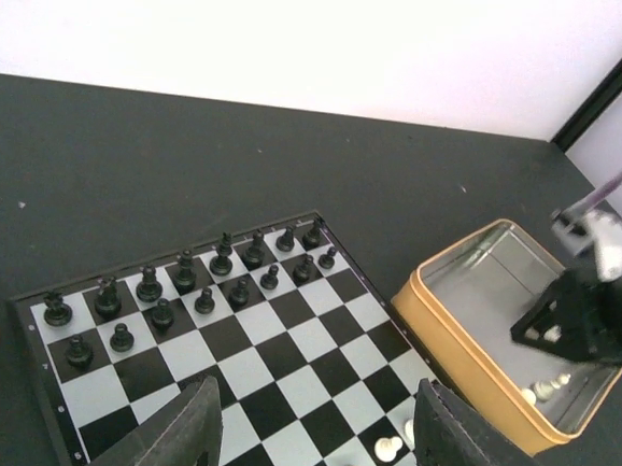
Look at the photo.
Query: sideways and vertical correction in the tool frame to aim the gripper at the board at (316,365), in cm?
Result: In gripper coordinates, pointing the fingers straight at the board at (316,365) calls for a shift of 0.4 cm to the left and 14.6 cm down.
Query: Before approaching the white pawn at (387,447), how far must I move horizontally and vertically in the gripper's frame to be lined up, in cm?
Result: You'd move 4.8 cm to the right and 17.8 cm down.
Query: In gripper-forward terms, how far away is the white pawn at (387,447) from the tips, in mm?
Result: Still 142 mm.
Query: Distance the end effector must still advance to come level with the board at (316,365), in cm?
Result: Looks like 19.2 cm.
